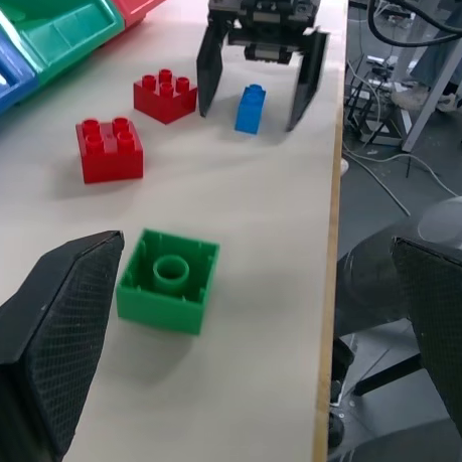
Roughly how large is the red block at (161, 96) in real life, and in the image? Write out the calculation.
Real span ≈ 4.2 cm
Opposite edges: (134, 96), (196, 96)
Span in the image = 196 − 134 = 62 px
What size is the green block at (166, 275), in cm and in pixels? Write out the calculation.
Real span ≈ 3.6 cm
Opposite edges: (155, 326), (175, 235)
Span in the image = √((175 − 155)² + (326 − 235)²) = 93 px
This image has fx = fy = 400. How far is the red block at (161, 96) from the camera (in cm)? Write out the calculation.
Distance = focal length × real span ÷ span in the image = 400 × 4.2 ÷ 62 = 27.1 cm
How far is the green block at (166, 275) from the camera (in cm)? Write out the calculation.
Distance = focal length × real span ÷ span in the image = 400 × 3.6 ÷ 93 = 15.5 cm
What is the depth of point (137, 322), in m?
0.152
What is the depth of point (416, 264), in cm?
9.2
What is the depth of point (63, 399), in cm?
6.6
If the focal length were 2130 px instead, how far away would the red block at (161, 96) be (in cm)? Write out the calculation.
Distance = focal length × real span ÷ span in the image = 2130 × 4.2 ÷ 62 = 144.3 cm
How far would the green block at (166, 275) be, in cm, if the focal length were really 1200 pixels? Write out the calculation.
Distance = focal length × real span ÷ span in the image = 1200 × 3.6 ÷ 93 = 46.5 cm
